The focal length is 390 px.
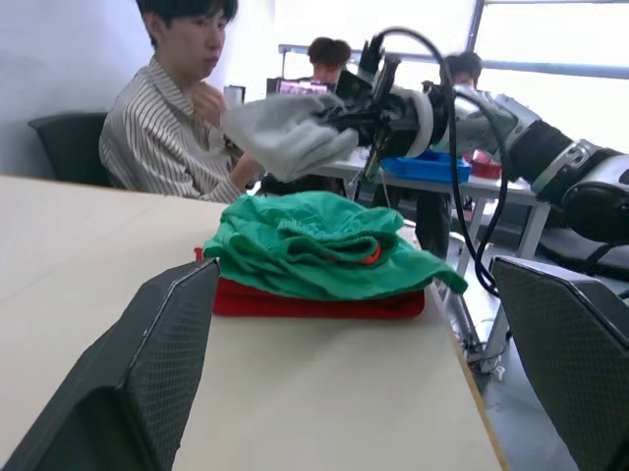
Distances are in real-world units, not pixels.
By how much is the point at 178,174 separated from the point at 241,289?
0.560m

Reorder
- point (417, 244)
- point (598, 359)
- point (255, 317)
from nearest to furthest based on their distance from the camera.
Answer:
1. point (598, 359)
2. point (255, 317)
3. point (417, 244)

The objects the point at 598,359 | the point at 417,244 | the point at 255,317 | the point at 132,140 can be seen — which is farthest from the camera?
the point at 132,140

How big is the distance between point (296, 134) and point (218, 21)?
24.74 inches

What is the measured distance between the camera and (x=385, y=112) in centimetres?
36.4

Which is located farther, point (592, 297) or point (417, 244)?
point (417, 244)

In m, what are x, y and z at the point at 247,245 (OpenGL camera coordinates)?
(-0.061, -0.010, -0.348)

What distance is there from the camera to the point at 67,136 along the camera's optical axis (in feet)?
2.727

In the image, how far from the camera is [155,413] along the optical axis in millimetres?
62

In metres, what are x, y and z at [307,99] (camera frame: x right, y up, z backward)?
(-0.007, 0.128, -0.366)

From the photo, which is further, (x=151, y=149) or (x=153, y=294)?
(x=151, y=149)

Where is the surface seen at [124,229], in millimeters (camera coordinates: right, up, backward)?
(-248, 7, -503)

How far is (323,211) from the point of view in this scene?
0.451 meters

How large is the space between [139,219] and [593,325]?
562 millimetres

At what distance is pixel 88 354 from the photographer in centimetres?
6.1

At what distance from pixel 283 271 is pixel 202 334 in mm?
263

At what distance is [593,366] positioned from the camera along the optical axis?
6.5cm

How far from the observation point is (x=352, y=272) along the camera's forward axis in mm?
368

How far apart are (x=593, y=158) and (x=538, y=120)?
62mm

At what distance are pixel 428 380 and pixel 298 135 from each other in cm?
23.6

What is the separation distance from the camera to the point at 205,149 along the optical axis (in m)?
0.914

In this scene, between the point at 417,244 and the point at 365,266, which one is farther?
the point at 417,244

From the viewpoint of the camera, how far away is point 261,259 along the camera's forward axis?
0.352m
